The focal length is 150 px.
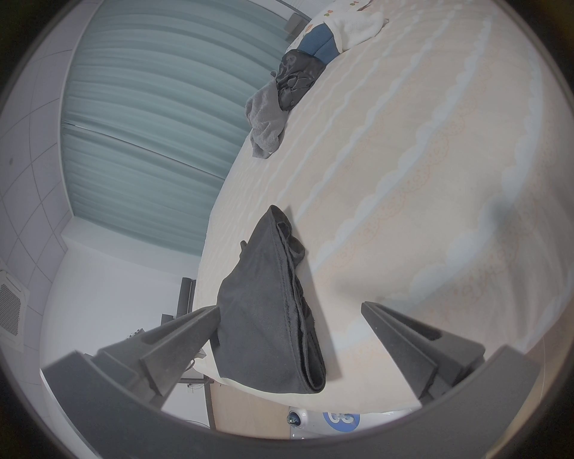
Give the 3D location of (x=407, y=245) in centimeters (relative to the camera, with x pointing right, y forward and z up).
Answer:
(8.1, 8.7, -1.1)

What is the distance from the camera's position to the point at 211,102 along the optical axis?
42.24 inches

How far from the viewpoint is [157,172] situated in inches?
54.49

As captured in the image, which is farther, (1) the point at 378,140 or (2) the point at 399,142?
(1) the point at 378,140

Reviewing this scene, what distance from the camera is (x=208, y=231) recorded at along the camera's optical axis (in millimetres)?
1209

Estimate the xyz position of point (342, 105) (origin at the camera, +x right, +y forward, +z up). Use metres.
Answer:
(0.086, 0.190, 0.192)

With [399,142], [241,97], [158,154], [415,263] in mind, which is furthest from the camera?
[158,154]

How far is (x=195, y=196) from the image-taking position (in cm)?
173.2

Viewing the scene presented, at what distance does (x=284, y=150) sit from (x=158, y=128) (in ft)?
5.53

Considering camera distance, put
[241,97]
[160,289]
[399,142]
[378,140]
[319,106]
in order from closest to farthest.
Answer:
[399,142] → [378,140] → [319,106] → [241,97] → [160,289]

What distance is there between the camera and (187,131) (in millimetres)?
1200

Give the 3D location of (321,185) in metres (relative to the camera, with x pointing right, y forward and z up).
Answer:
(0.043, 0.184, 0.054)

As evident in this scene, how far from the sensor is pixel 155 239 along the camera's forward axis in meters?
2.04

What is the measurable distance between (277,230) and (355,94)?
0.752 feet

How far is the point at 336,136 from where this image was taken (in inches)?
7.24

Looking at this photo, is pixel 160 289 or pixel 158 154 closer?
pixel 158 154

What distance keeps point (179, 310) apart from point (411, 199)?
272.1cm

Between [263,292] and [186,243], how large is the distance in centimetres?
259.6

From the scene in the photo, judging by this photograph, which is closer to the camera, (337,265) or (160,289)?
(337,265)

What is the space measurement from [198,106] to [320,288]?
1722 millimetres

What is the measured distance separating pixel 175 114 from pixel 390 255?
6.023 ft

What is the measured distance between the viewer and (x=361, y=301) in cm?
10.3

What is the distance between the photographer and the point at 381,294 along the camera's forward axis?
9.2 cm
